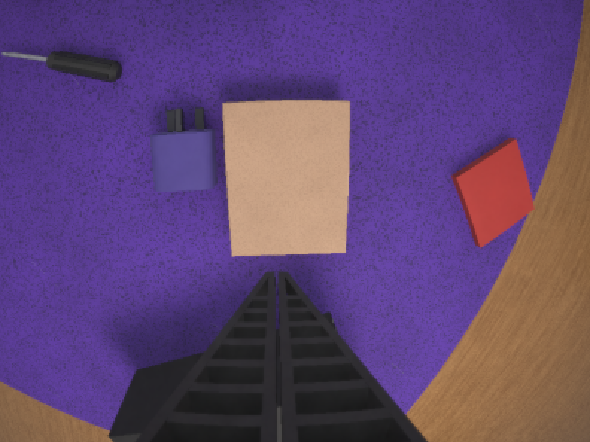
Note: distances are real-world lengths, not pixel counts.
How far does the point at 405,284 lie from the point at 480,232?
0.284 ft

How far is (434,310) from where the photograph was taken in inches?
12.08

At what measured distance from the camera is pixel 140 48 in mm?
212

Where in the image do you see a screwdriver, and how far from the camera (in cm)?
(76, 64), 19.5 cm

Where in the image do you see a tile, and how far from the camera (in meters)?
(493, 191), 0.262 meters

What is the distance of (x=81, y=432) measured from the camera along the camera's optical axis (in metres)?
1.16

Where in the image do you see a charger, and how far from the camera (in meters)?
(184, 155), 0.211 meters

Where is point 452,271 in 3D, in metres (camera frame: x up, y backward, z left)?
(-0.047, -0.294, -0.154)

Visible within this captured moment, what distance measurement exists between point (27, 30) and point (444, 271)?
450 mm

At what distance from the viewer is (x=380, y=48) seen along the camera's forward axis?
0.23 metres

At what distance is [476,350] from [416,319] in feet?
3.69

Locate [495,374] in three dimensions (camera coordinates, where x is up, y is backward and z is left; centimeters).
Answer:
(-68.2, -121.2, -94.1)

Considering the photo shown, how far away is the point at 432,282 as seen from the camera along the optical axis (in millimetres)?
296

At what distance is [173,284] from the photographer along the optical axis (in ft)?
0.90

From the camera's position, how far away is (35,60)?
200mm

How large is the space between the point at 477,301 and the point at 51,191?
0.43 metres

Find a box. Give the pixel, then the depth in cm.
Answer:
(286, 176), 23.0 cm

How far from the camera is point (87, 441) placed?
1.19 m
